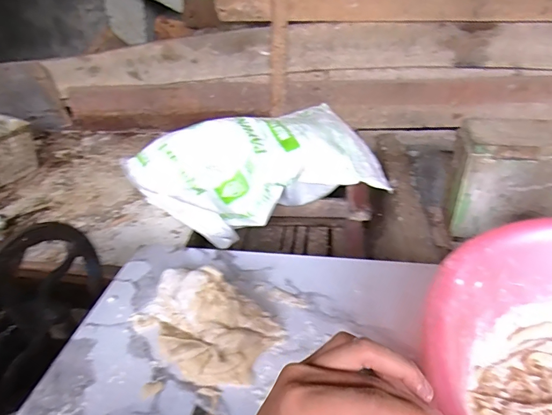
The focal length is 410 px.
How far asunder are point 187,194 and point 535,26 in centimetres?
132.1

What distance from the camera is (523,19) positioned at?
1385 millimetres

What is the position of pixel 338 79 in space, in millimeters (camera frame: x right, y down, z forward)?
(237, -485, 1544)

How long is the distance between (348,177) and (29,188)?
98.5 centimetres

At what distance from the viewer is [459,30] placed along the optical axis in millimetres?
1437

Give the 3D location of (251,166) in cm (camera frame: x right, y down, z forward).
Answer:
(-6.4, -10.8, 107.4)

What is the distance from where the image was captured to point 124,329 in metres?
0.545

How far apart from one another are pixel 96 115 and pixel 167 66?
365 mm

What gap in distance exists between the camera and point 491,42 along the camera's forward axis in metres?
1.454

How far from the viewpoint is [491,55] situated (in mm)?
1494

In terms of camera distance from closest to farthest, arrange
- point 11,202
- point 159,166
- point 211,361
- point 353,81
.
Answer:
point 211,361, point 159,166, point 11,202, point 353,81

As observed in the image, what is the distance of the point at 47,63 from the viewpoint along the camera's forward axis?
1603mm

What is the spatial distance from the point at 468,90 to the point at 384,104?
310 millimetres

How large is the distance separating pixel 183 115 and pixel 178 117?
0.089 ft

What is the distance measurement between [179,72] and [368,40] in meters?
0.723

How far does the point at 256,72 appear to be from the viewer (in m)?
1.543

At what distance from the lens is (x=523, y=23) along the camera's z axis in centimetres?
140.8

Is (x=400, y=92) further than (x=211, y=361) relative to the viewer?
Yes

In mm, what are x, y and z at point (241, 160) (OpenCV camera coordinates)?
(-91, -126, 1093)

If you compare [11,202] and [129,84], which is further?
[129,84]

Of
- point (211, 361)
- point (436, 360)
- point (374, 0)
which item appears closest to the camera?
point (436, 360)

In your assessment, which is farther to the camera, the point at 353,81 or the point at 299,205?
the point at 353,81

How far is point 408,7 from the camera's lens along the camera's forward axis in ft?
4.606
